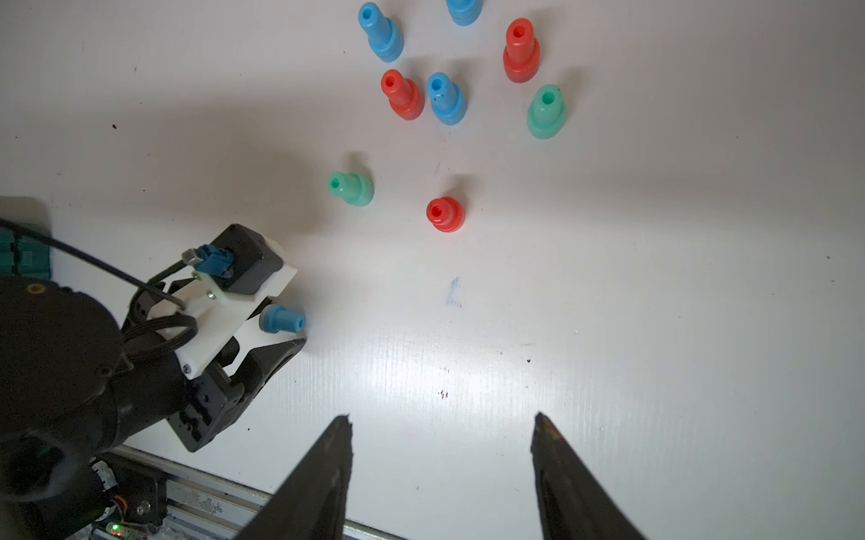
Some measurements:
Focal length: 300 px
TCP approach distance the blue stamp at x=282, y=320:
16.4 centimeters
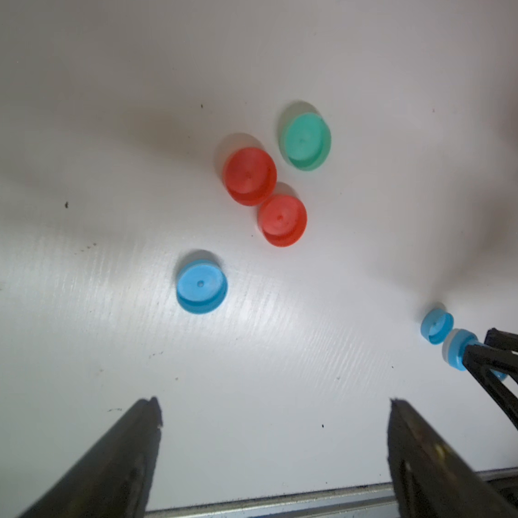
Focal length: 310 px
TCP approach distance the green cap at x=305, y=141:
10.2 centimeters
